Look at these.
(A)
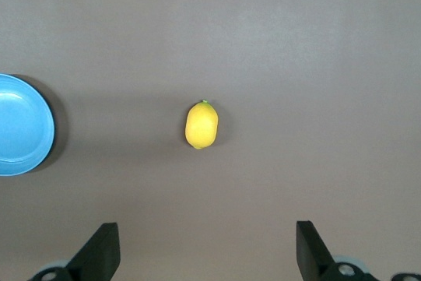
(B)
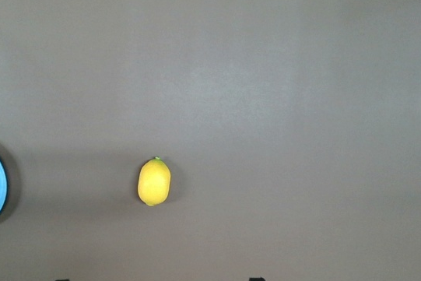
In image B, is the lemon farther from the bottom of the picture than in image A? No.
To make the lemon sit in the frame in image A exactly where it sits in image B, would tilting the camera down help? No.
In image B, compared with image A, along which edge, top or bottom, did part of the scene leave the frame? Bottom.
